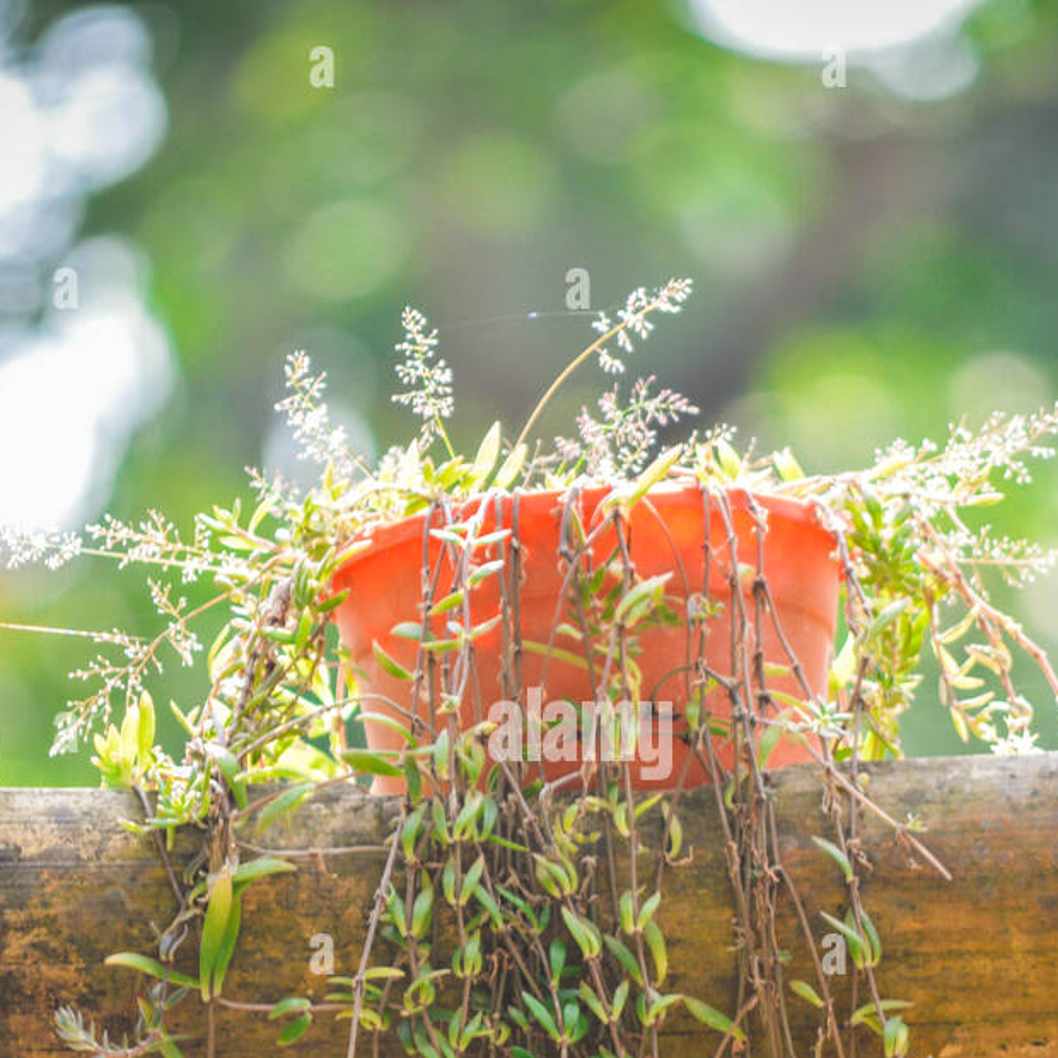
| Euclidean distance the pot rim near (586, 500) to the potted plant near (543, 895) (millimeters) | 127 |
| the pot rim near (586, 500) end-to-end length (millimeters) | 154 |
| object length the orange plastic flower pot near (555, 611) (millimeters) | 155 |
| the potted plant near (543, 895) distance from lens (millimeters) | 634 |
